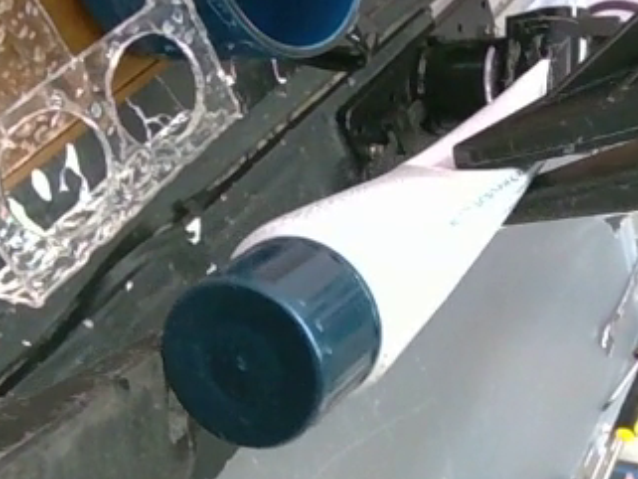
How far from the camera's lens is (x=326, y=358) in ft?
0.363

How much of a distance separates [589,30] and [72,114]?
324 millimetres

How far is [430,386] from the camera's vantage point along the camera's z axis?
2.051 feet

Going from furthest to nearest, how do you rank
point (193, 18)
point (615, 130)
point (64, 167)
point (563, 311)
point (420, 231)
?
point (563, 311), point (64, 167), point (193, 18), point (615, 130), point (420, 231)

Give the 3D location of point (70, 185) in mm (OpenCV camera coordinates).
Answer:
(-105, -23, 394)

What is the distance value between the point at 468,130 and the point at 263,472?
33.4 centimetres

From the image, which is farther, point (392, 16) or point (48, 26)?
point (392, 16)

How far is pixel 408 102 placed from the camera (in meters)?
0.572

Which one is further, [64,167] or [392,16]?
[392,16]

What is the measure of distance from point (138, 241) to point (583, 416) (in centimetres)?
58.1

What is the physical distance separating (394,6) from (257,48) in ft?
0.862

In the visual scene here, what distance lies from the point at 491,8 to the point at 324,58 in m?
0.314

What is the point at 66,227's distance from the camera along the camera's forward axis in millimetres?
271

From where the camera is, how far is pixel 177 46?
0.302 m

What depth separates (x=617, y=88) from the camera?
17.5 cm

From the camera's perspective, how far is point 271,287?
0.113 meters

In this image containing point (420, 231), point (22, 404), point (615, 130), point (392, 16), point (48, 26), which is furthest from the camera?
point (392, 16)

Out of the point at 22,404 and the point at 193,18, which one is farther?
the point at 193,18

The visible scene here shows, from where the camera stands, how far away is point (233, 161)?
47.4cm

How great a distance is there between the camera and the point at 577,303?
82.3 cm

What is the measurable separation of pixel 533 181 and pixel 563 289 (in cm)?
63.9

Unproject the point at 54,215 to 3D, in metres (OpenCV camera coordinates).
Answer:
(-0.110, -0.010, 0.388)

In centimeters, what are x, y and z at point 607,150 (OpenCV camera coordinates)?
(6.4, -2.0, 18.4)
